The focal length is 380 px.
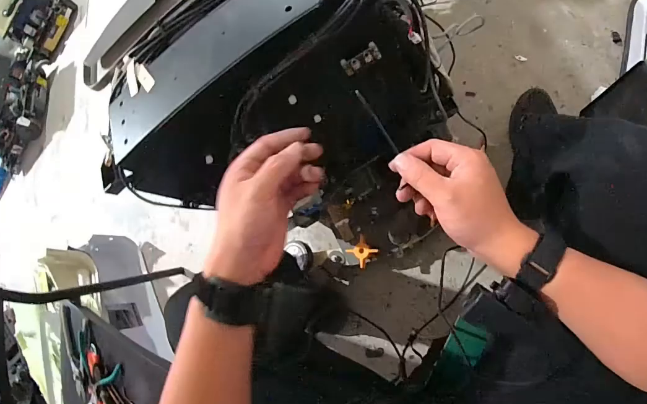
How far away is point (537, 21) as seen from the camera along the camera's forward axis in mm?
766

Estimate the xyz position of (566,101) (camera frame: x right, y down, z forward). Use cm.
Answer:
(53.9, -22.7, 71.3)

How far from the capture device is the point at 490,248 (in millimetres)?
274

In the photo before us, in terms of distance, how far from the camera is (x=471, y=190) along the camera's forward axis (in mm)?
276

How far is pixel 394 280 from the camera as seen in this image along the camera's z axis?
0.822m

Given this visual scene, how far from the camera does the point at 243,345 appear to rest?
0.998ft

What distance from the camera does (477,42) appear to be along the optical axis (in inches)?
32.89

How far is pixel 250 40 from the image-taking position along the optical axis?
1.019 ft

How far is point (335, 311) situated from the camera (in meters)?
0.847

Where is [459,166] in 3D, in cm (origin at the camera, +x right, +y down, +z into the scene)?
(10.7, -2.8, 29.0)

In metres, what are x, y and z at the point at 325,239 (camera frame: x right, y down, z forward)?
(0.004, 0.091, 0.923)

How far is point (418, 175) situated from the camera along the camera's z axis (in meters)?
0.301
